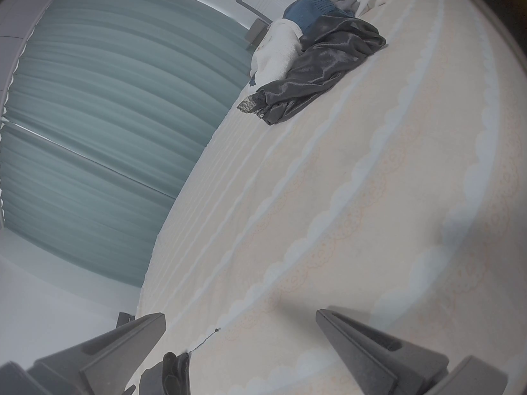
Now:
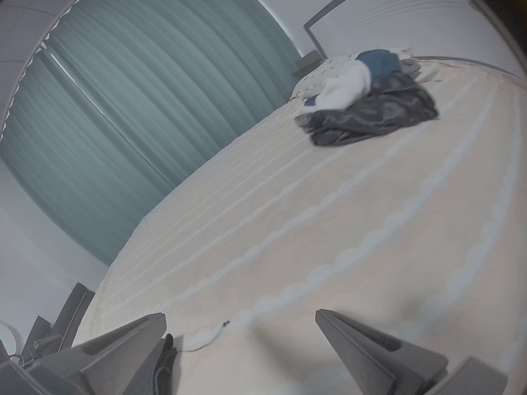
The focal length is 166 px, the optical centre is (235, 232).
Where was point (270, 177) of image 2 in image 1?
[237, 173]
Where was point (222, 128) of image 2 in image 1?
[200, 128]
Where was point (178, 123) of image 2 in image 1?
[158, 139]
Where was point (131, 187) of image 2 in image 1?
[138, 212]
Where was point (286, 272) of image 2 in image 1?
[248, 274]
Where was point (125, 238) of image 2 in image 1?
[149, 259]
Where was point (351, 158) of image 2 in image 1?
[299, 129]
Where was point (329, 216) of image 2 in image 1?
[279, 207]
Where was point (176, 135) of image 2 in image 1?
[160, 151]
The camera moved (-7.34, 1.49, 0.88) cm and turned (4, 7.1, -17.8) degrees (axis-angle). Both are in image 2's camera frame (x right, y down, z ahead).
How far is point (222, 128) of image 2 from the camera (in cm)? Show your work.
Same point in image 1: (200, 128)
Lens distortion: too large to triangulate
Estimated depth ≈ 131.1 cm
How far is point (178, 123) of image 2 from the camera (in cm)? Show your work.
Same point in image 1: (158, 139)
Lens distortion: too large to triangulate
Estimated depth ≈ 123.8 cm
